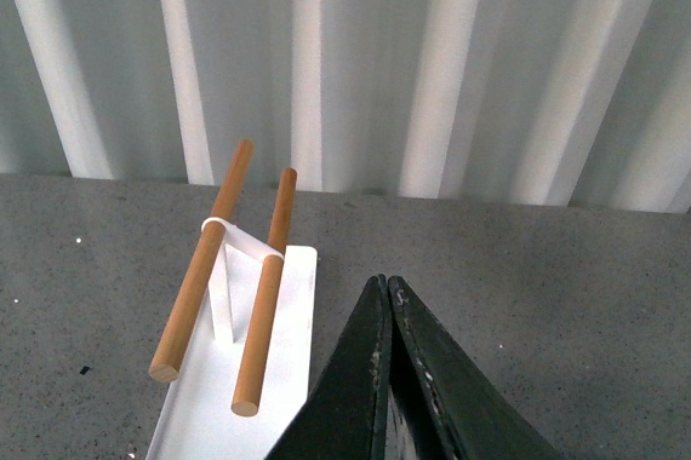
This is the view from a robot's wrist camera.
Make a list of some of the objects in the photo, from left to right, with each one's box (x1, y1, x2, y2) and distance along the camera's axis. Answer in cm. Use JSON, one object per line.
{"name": "wooden rod", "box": [149, 139, 253, 383], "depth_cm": 23.7}
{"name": "wooden rod", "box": [232, 168, 297, 416], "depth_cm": 25.8}

